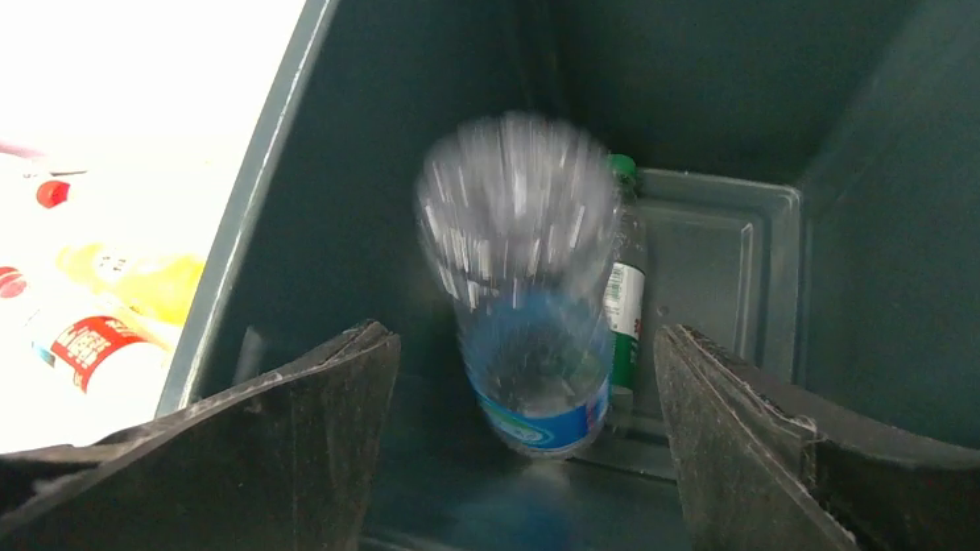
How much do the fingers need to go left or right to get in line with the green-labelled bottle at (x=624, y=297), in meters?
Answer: right 0.071 m
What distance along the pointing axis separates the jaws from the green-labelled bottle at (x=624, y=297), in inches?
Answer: 6.8 in
